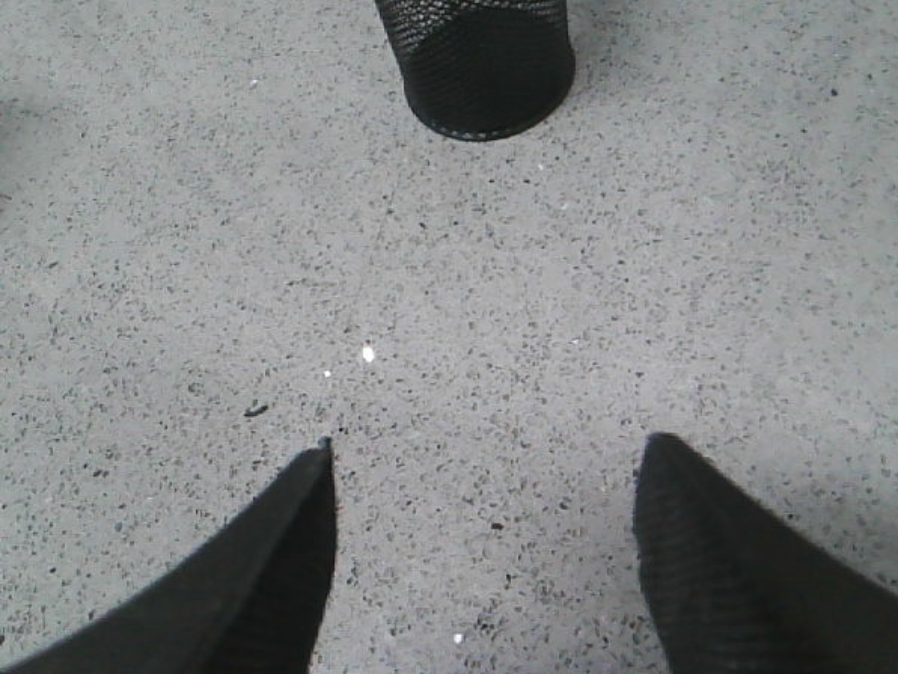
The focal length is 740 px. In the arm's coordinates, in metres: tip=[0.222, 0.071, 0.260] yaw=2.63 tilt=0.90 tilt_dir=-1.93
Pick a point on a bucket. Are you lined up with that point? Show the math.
Bucket: pixel (475, 42)
Where the gripper would land if it went straight down: (579, 613)
Error right in the image ≈ -0.018 m
Error up in the image ≈ 0.204 m
Image right, in the arm's axes = (cos(yaw), sin(yaw)) = (cos(2.63), sin(2.63)) = (-0.872, 0.490)
Image up, in the arm's axes = (-sin(yaw), cos(yaw)) = (-0.490, -0.872)
Move = error right × image right + error up × image up = -0.018 × (-0.872, 0.490) + 0.204 × (-0.490, -0.872) = (-0.084, -0.187) m
Goal = tip + move = (0.222, 0.071) + (-0.084, -0.187) = (0.138, -0.116) m
Length of the move = √((-0.084)² + (-0.187)²) = 0.205 m
Lined up (within 0.02 m)? 0.205 ≥ 0.02, so no
